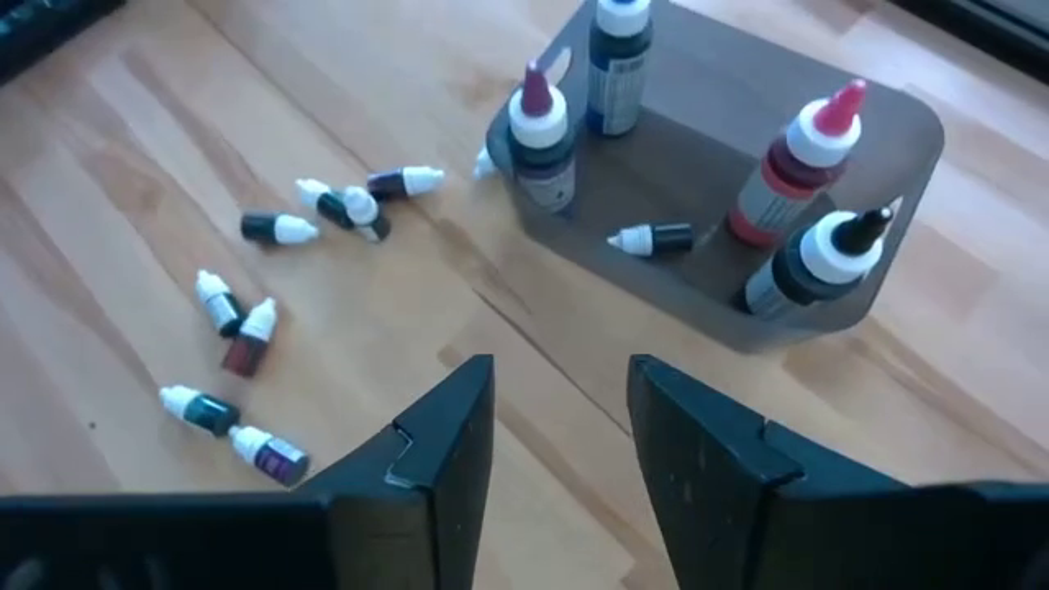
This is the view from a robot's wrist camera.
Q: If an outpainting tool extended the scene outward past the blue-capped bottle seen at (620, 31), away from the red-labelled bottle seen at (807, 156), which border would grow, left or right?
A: Left
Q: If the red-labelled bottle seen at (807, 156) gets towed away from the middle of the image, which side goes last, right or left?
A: Left
